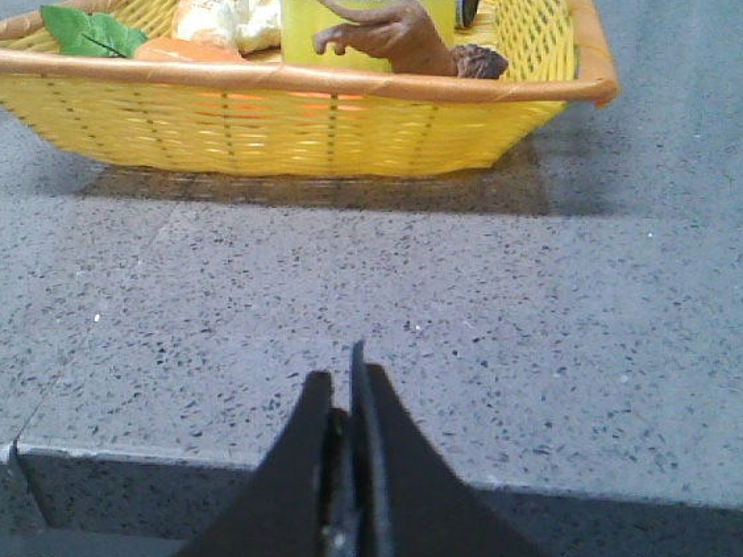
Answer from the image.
A vertical line sweeps across the photo from right to left. Which does it reach last, the green leaf at (95, 30) or the brown toy animal at (407, 40)?
=> the green leaf
If a vertical line through the gripper splits the frame and I delete the piece lacking the green leaf at (95, 30), is it the left or right piece that gets deleted?
=> right
